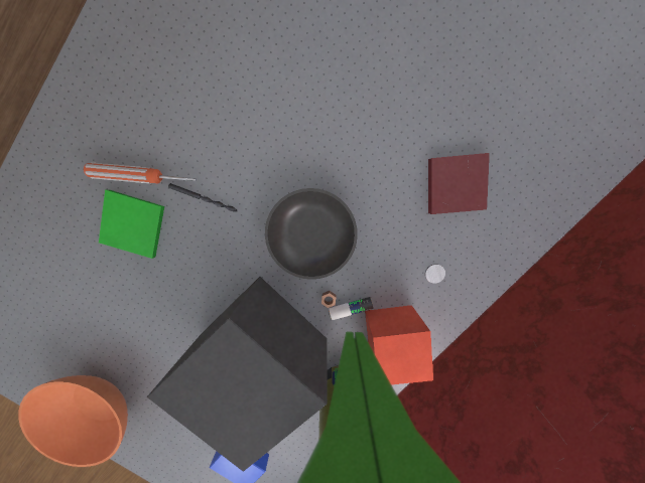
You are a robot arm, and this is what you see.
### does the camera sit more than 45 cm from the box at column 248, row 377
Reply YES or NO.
NO

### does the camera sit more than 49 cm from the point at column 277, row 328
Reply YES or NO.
NO

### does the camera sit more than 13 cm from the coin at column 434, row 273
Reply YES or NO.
YES

